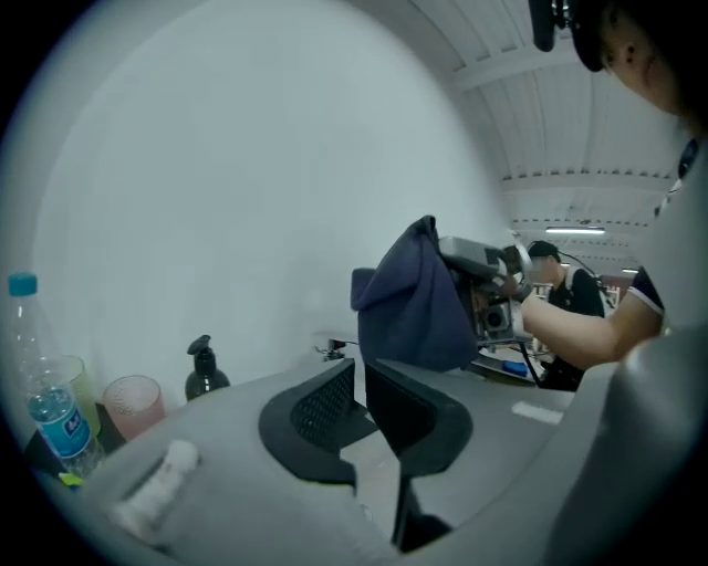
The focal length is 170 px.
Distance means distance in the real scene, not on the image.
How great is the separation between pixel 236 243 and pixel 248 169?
0.391 feet

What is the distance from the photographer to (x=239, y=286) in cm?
22.2

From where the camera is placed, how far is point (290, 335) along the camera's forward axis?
0.276 meters

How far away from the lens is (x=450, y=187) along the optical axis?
0.619m

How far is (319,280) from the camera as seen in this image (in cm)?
30.4

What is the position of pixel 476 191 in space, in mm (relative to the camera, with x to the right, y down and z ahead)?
(758, -559, 841)

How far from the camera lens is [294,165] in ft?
0.819

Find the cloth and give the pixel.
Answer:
(416, 305)

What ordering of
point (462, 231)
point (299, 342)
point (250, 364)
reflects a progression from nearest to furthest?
point (250, 364) → point (299, 342) → point (462, 231)

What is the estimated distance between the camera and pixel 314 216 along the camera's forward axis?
0.286 m

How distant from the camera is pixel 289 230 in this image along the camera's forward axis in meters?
0.261

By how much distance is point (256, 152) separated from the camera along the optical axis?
20.6 cm

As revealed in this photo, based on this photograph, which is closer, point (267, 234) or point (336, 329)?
point (267, 234)

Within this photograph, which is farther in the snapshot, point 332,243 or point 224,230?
point 332,243

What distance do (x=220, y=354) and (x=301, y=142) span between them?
0.391 metres

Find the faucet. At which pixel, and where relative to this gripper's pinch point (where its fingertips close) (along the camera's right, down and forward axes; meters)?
(331, 352), offset (-0.044, 0.052, 0.123)

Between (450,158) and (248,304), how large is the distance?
0.964 meters

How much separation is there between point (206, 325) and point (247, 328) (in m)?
0.063

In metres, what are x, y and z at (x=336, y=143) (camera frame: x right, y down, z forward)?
(-0.039, -0.291, 0.293)
